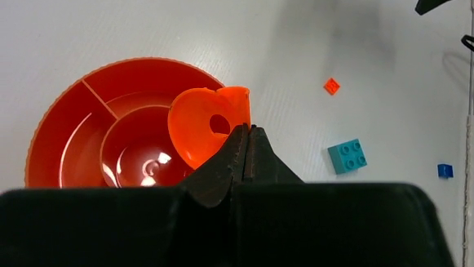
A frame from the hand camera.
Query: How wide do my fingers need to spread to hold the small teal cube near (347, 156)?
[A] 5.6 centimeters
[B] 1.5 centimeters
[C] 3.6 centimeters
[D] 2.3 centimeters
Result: [C] 3.6 centimeters
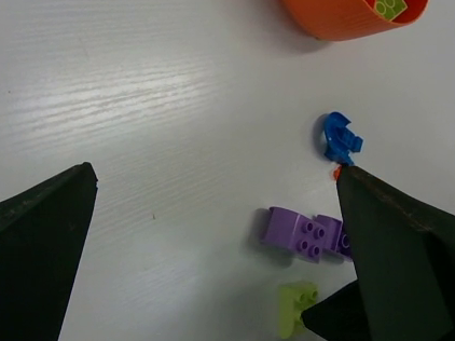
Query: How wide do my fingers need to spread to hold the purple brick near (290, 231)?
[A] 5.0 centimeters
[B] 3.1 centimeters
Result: [B] 3.1 centimeters
